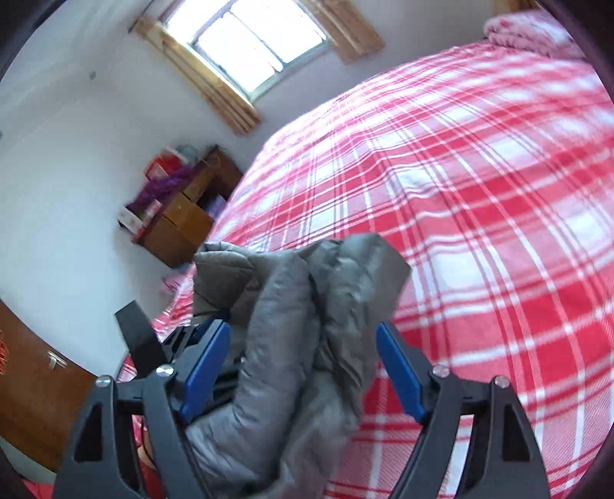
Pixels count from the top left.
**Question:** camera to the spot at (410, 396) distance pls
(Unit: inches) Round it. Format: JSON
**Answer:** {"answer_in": 3}

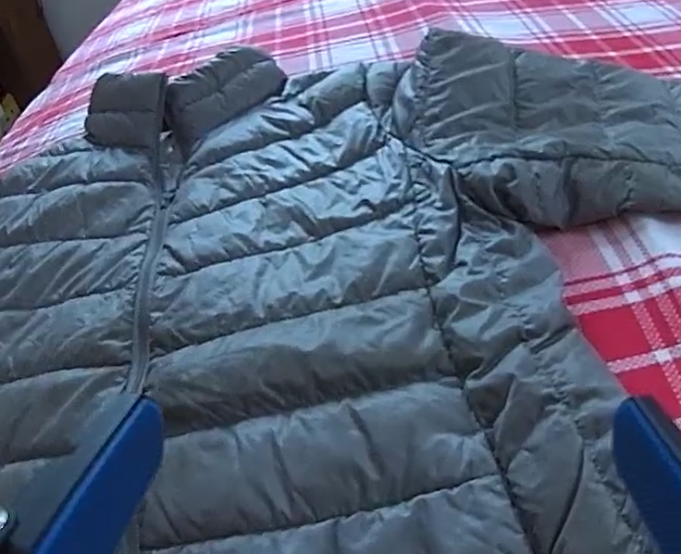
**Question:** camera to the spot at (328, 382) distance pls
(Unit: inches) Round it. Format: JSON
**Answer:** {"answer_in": 10}

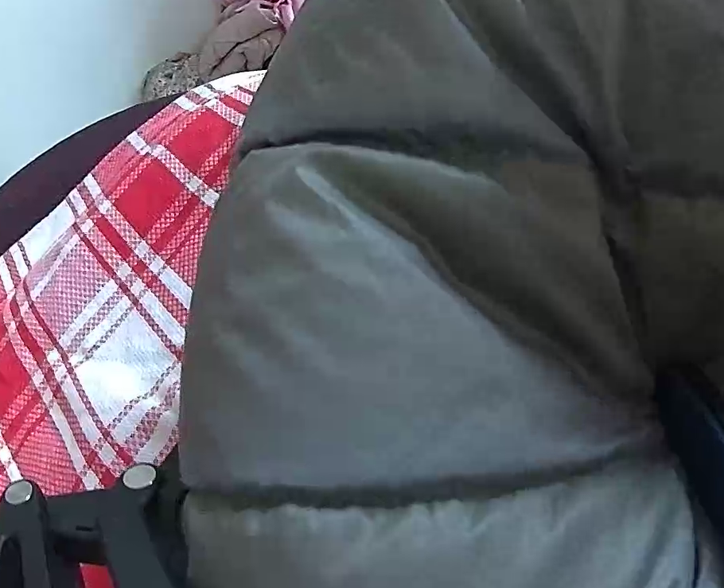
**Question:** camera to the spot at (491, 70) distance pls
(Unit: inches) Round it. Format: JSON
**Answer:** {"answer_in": 3}

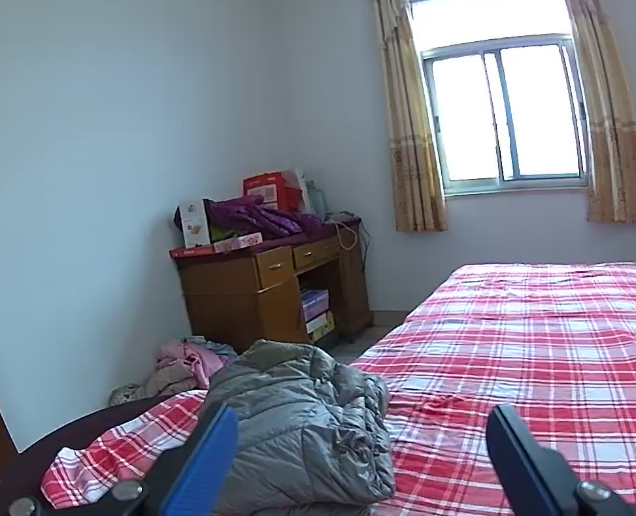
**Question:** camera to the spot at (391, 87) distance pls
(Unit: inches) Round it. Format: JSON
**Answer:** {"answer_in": 95}

